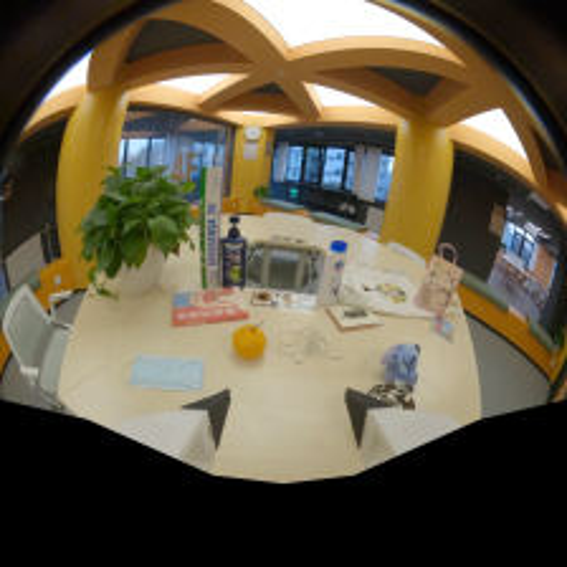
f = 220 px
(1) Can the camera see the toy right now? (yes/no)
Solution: Yes.
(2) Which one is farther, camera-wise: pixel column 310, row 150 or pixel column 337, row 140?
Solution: Pixel column 310, row 150.
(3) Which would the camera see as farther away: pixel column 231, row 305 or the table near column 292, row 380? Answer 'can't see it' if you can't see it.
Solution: Pixel column 231, row 305.
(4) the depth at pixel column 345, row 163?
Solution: Around 460.7 centimetres.
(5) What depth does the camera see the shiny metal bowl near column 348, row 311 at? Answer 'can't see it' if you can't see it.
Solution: can't see it
